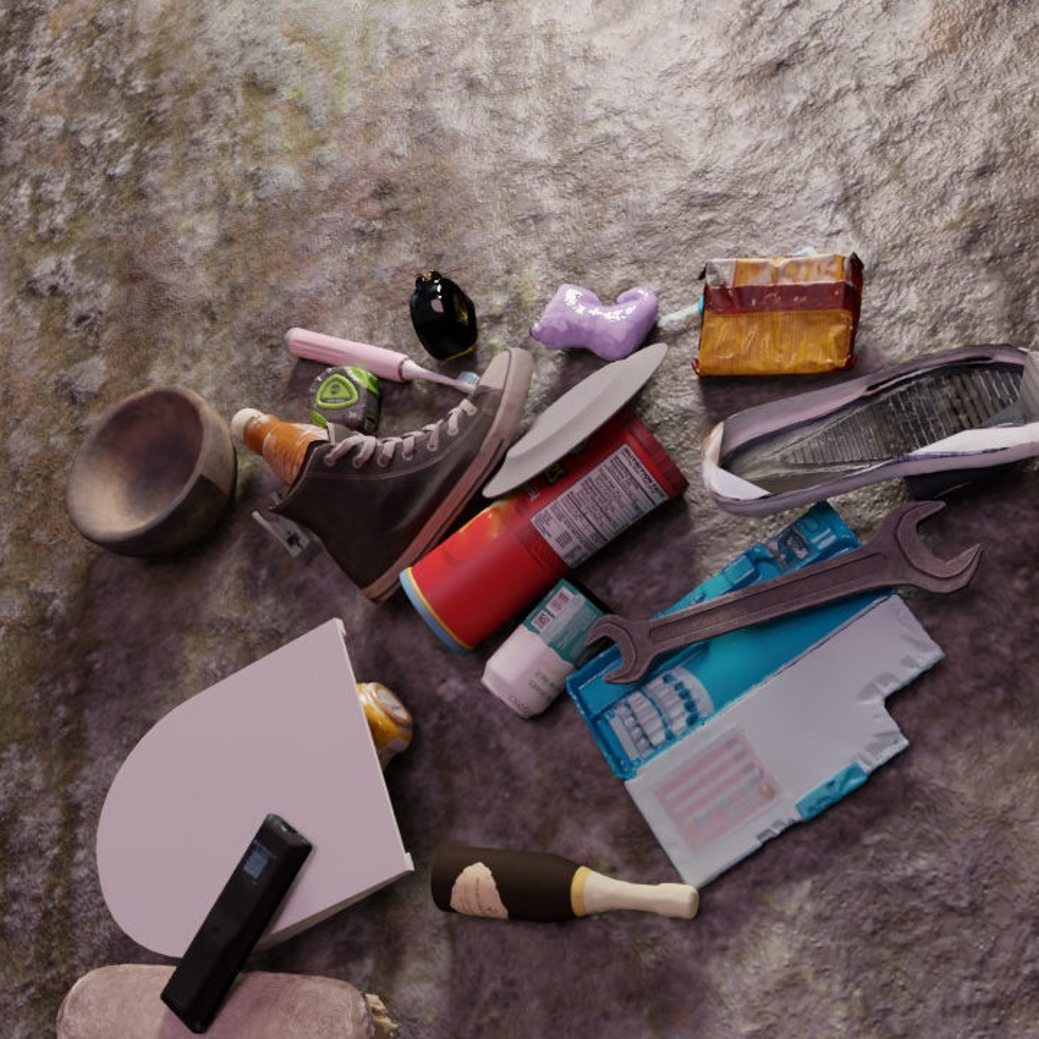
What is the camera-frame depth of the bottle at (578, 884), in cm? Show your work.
Opposite edges: (429, 878), (699, 903)
True size across the view ~ 18.1 cm
Apparent size = sqrt((699 - 429)**2 + (903 - 878)**2) = 271 px
Focal length ~ 1320 px
Depth = focal length * true size / apparent size = 1320 * 18.1 / 271 = 88.2 cm
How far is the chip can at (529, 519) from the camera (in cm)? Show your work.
Opposite edges: (421, 617), (658, 440)
True size across the view ~ 22.2 cm
Apparent size = sqrt((658 - 421)**2 + (617 - 440)**2) = 296 px
Depth = focal length * true size / apparent size = 1320 * 22.2 / 296 = 99.0 cm
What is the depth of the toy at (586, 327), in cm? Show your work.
Opposite edges: (539, 318), (655, 324)
True size across the view ~ 9.6 cm
Apparent size = sqrt((655 - 539)**2 + (324 - 318)**2) = 116 px
Depth = focal length * true size / apparent size = 1320 * 9.6 / 116 = 109.2 cm
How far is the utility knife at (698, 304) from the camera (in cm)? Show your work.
Opposite edges: (657, 323), (815, 247)
True size across the view ~ 14.0 cm
Apparent size = sqrt((815 - 657)**2 + (323 - 247)**2) = 175 px
Depth = focal length * true size / apparent size = 1320 * 14.0 / 175 = 105.6 cm
